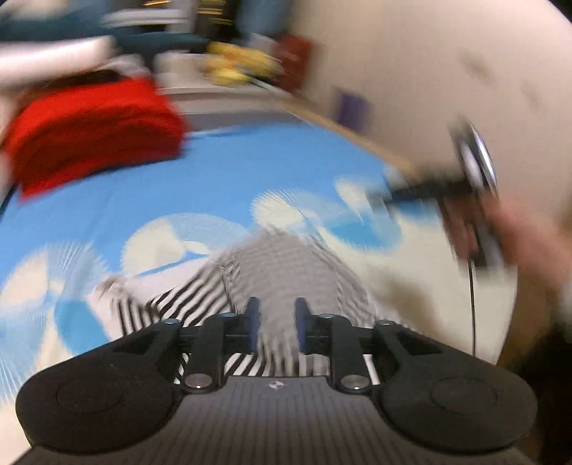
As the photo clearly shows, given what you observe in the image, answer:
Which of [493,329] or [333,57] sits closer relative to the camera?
[493,329]

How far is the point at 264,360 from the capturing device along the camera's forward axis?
318 mm

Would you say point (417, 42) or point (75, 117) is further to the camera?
point (417, 42)

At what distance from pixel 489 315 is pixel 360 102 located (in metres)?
1.30

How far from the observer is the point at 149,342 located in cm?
7.6

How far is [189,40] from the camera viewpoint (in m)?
0.65

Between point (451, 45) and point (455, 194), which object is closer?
point (455, 194)

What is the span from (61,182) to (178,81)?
2.796ft

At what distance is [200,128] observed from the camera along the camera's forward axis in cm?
100.9

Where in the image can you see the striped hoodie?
(286, 265)

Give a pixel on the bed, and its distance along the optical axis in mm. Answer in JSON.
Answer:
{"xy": [221, 179], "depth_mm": 725}

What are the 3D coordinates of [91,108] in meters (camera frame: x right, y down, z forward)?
(-0.466, -0.317, 0.473)

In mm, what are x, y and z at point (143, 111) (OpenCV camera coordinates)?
(-360, -335, 577)

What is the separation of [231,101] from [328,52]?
810mm

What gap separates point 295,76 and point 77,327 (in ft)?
5.21

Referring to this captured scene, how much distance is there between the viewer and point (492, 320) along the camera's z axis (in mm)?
482

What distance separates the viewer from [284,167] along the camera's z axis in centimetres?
85.7

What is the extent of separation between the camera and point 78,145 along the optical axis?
0.51 meters

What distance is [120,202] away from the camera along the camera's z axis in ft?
1.81
